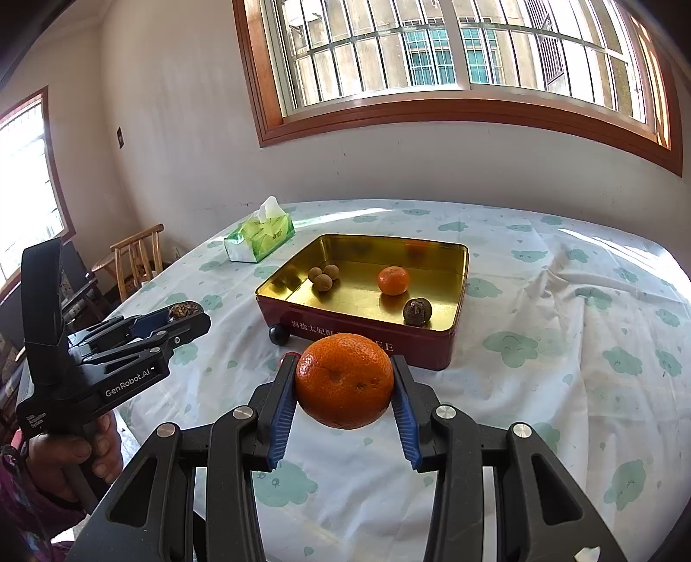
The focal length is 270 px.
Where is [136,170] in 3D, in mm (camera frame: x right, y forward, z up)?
(-1783, 1561, 1062)

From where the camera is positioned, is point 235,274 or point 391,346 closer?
point 391,346

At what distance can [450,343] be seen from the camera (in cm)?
22.4

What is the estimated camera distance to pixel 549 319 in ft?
0.828

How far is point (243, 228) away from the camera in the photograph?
19.87 inches

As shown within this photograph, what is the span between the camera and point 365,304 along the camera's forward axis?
34.5 cm

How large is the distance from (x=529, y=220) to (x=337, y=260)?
455 mm

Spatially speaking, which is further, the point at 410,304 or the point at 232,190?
the point at 232,190

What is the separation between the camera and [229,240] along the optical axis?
513 mm

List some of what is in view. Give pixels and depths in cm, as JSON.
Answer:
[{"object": "tin", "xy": [420, 350], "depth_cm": 23.5}, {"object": "small dark round fruit", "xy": [280, 335], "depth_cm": 29.8}, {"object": "mandarin", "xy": [344, 381], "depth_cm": 9.6}]

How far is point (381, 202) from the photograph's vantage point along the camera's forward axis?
68.5 centimetres

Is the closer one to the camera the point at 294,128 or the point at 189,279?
the point at 189,279

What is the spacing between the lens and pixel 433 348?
227 mm

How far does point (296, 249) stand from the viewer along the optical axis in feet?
1.728

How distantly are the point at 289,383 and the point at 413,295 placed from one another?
274mm

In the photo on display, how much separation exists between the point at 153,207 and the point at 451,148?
2.198 meters

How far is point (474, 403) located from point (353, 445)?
112 millimetres

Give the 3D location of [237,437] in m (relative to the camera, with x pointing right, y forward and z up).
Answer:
(-0.031, 0.064, -0.041)
